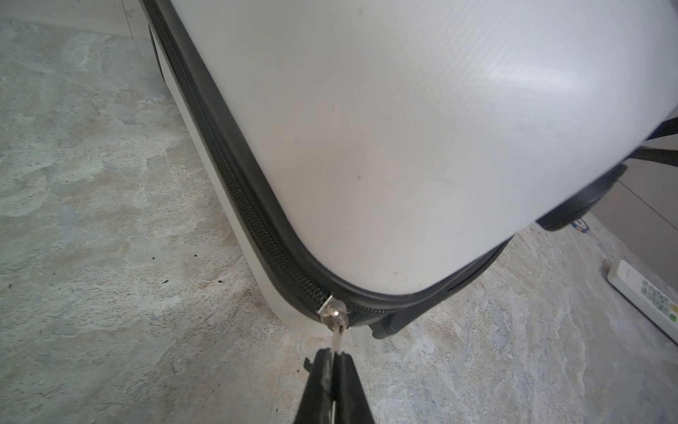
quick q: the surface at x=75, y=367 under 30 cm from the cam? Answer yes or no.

yes

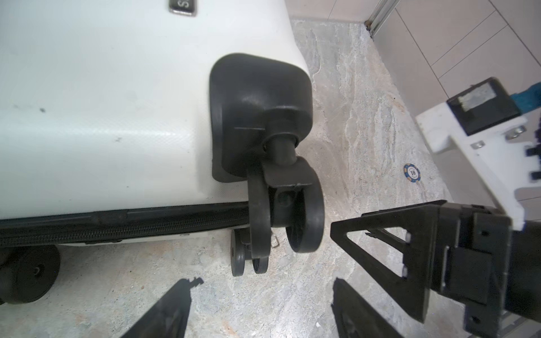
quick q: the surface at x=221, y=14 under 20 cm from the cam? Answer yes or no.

yes

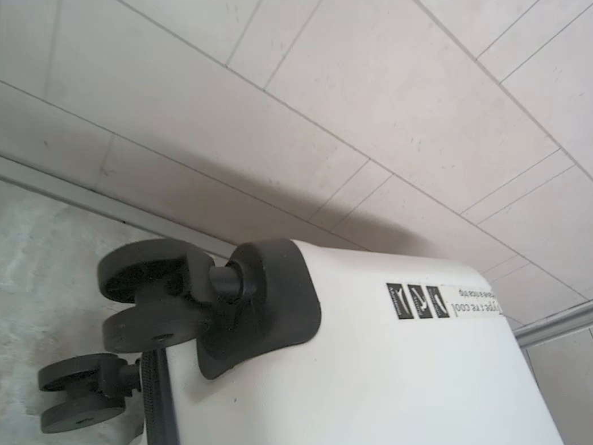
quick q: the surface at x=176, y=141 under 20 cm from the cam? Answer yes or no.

no

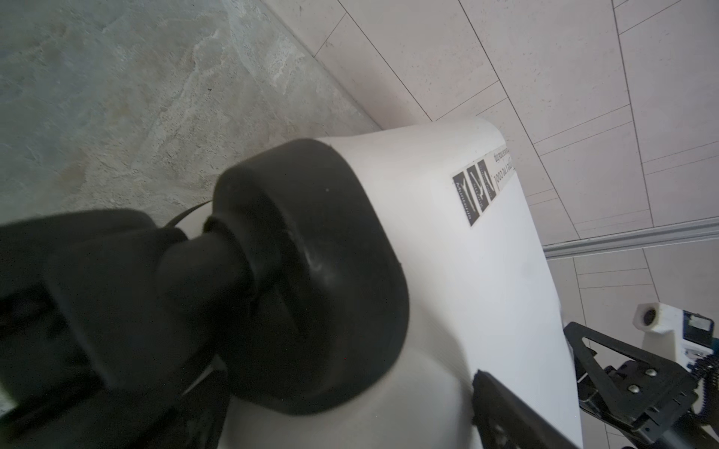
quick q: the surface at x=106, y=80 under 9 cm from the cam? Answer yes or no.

no

